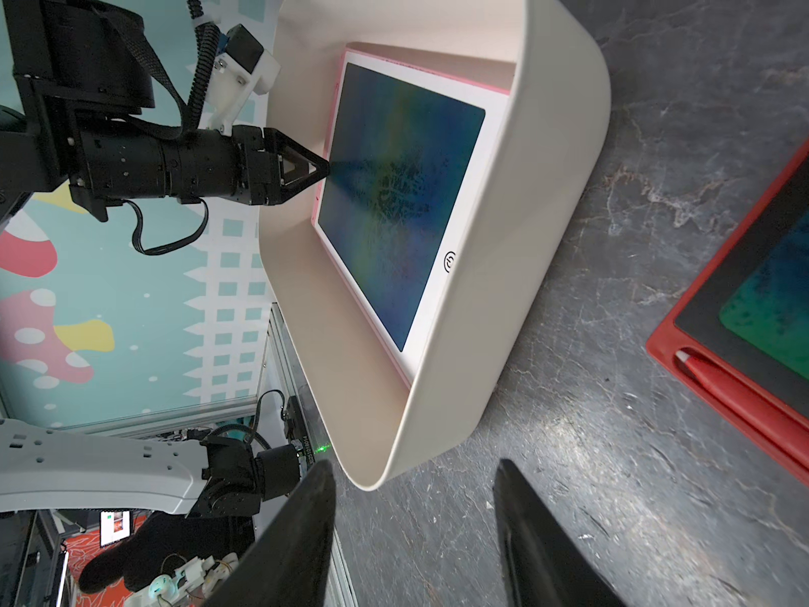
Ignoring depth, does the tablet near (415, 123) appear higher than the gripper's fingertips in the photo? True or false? true
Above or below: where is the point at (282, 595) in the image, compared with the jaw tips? below
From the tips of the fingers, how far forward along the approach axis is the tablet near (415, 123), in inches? roughly 8.9 inches
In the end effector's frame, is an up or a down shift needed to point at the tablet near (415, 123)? up
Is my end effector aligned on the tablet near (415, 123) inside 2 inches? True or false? false
